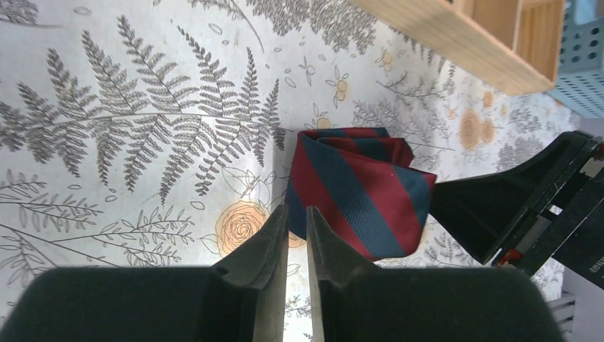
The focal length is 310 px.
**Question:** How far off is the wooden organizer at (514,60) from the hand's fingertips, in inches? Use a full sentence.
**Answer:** Distance from the claw tips to the wooden organizer at (514,60) is estimated at 11.6 inches.

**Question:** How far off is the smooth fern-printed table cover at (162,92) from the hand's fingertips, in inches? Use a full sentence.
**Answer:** Distance from the claw tips to the smooth fern-printed table cover at (162,92) is estimated at 4.1 inches.

